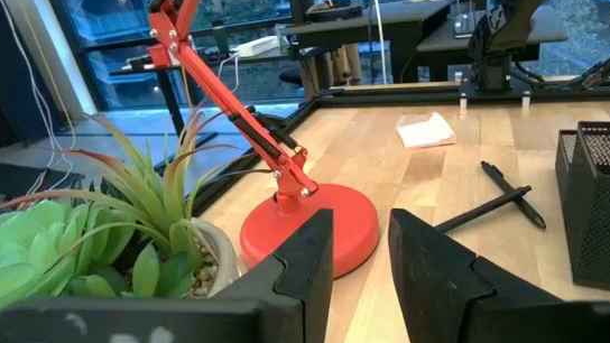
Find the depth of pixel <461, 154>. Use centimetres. I'd say 52.1 centimetres.
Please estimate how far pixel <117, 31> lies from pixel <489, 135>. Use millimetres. About 4643 millimetres apart.
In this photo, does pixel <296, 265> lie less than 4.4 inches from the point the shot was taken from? Yes.
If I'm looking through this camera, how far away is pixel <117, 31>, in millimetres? The depth is 4201 millimetres.
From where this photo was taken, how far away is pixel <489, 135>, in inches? Its depth is about 22.0 inches.
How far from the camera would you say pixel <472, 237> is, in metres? The camera is 0.357 metres from pixel <472, 237>.
